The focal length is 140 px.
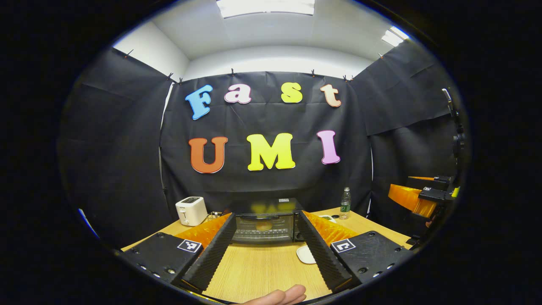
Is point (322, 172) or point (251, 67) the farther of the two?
point (251, 67)

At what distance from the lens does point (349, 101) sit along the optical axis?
96.4cm

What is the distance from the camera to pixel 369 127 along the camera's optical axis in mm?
889

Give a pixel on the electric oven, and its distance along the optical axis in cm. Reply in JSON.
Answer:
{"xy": [263, 226], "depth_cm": 45.4}

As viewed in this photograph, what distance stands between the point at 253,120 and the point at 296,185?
0.614 meters

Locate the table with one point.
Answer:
(258, 271)

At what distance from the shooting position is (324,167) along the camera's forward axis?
2.998 feet

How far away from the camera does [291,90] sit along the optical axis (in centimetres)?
102.3

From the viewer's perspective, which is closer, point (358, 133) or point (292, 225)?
point (292, 225)

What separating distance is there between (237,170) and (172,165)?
1.738 feet

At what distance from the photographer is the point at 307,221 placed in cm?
11.7

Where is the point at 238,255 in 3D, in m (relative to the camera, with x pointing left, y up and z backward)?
(0.116, -0.426, -0.364)

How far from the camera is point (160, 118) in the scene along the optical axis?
82.3 centimetres

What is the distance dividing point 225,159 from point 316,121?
748 millimetres

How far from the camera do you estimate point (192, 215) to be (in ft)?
1.824

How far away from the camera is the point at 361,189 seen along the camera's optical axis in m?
0.847

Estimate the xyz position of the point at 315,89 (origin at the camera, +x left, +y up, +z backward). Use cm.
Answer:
(-40.8, 66.2, -101.4)

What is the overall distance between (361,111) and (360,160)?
52.7cm

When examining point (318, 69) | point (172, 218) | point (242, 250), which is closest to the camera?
point (242, 250)
